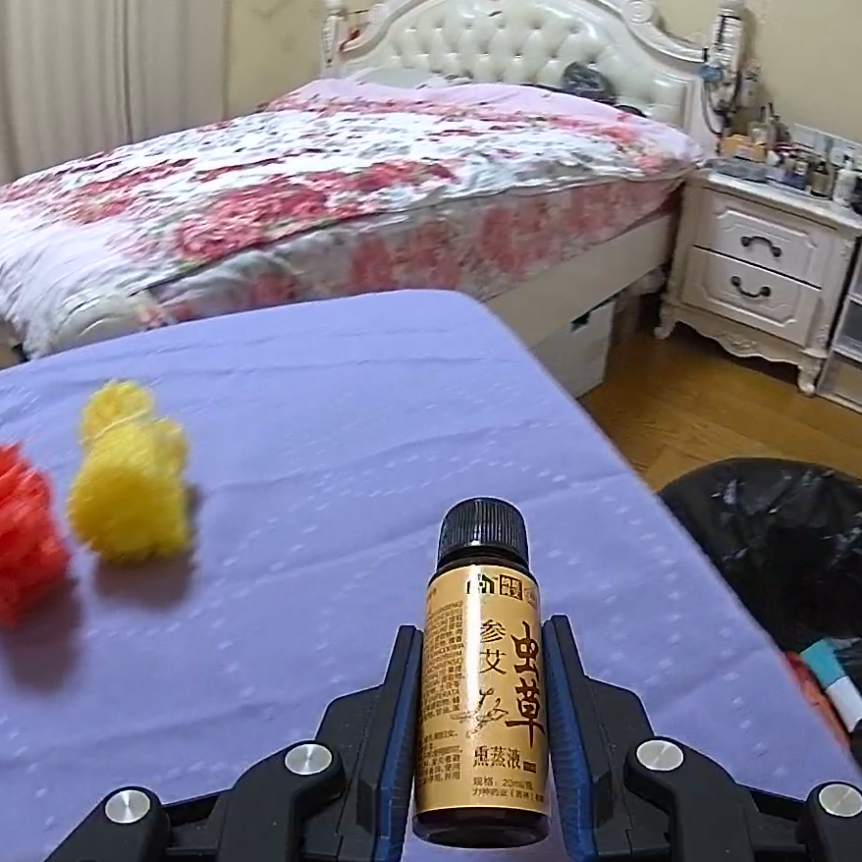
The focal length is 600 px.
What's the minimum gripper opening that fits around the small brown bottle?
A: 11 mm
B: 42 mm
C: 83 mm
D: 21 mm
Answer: D
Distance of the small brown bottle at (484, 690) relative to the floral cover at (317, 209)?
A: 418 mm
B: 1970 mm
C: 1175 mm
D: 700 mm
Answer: D
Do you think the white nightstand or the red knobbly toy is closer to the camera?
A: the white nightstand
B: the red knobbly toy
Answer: B
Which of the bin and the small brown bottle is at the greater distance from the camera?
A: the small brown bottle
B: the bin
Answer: B
